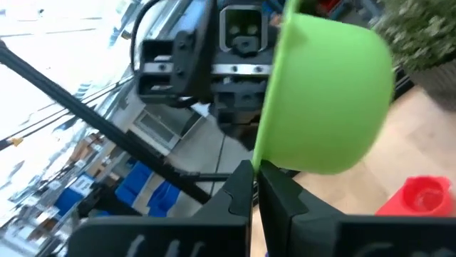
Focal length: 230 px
* **gripper-frame offset to the green cup:** 3.6 centimeters to the right / 3.8 centimeters up / 0.9 centimeters forward.
